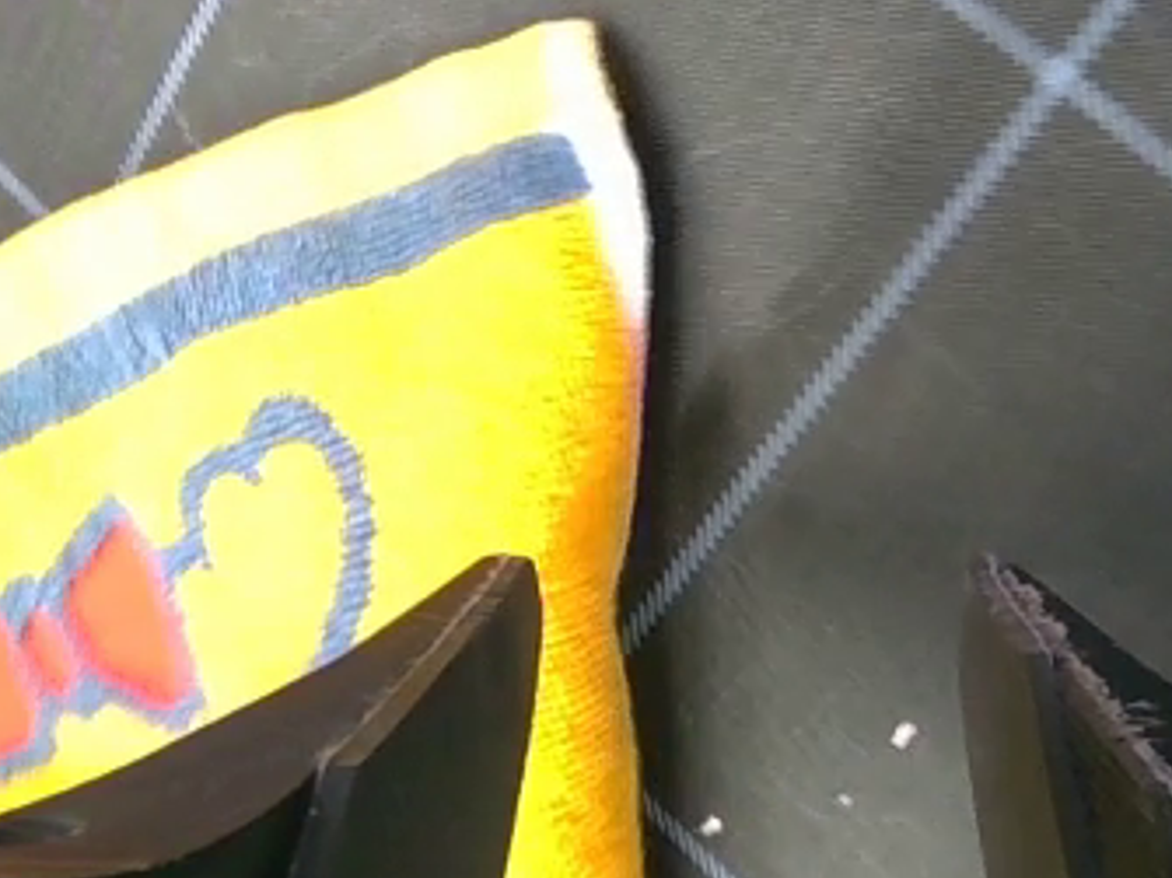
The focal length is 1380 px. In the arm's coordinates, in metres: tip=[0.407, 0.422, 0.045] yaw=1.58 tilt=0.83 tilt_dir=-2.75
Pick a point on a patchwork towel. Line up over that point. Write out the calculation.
Patchwork towel: pixel (106, 484)
Spot straight below the gripper: (819, 550)
Offset right in the image ≈ -0.104 m
Offset up in the image ≈ 0.003 m
Image right, in the arm's axes = (cos(yaw), sin(yaw)) = (cos(1.58), sin(1.58)) = (-0.009, 1.000)
Image up, in the arm's axes = (-sin(yaw), cos(yaw)) = (-1.000, -0.009)
Move = offset right * image right + offset up * image up = -0.104 * (-0.009, 1.000) + 0.003 * (-1.000, -0.009) = (-0.002, -0.104) m
Target = tip + move = (0.407, 0.422) + (-0.002, -0.104) = (0.405, 0.318) m
Distance to move = sqrt((-0.002)^2 + (-0.104)^2) = 0.104 m
Already lined up (within 0.02 m)? 0.104 >= 0.02, so no
